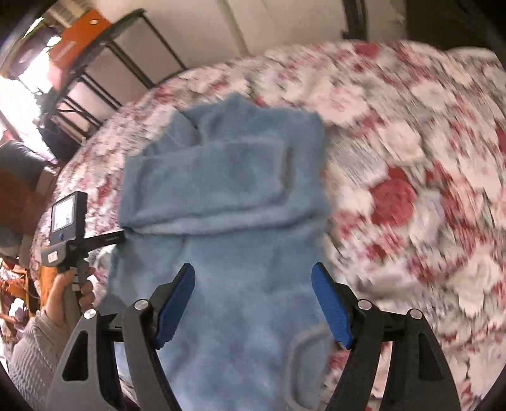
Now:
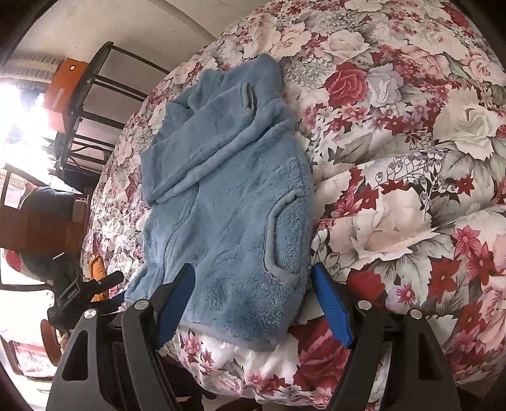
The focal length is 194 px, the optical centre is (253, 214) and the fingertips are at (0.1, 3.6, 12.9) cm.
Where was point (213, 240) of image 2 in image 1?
[207, 329]
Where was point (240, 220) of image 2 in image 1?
[244, 323]
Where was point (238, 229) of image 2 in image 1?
[241, 332]
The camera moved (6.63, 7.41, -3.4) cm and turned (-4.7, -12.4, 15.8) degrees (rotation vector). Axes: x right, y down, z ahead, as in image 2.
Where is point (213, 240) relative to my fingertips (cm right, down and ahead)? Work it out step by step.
In image 1: (207, 329)
Lens distortion: too large to triangulate
Depth: about 21.1 cm
Right of the camera = (x - centre x) * depth / focal length = (213 - 253) * 21.1 / 194 = -4.4 cm
Down from the camera = (y - centre y) * depth / focal length = (240 - 214) * 21.1 / 194 = 2.8 cm
Offset = (right, down, depth) - fingertips = (-4.4, 2.8, 21.1) - (0.1, 3.6, 12.9) = (-4.5, -0.8, 8.2) cm
If I closed now, would that point be between the fingertips? no
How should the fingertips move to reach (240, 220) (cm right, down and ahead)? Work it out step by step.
In image 1: (244, 323)
Lens distortion: too large to triangulate
Depth: about 19.8 cm
Right of the camera = (x - centre x) * depth / focal length = (240 - 253) * 19.8 / 194 = -1.3 cm
Down from the camera = (y - centre y) * depth / focal length = (220 - 214) * 19.8 / 194 = 0.6 cm
Offset = (right, down, depth) - fingertips = (-1.3, 0.6, 19.8) - (0.1, 3.6, 12.9) = (-1.4, -3.0, 6.9) cm
If I closed now, would that point be between the fingertips? no
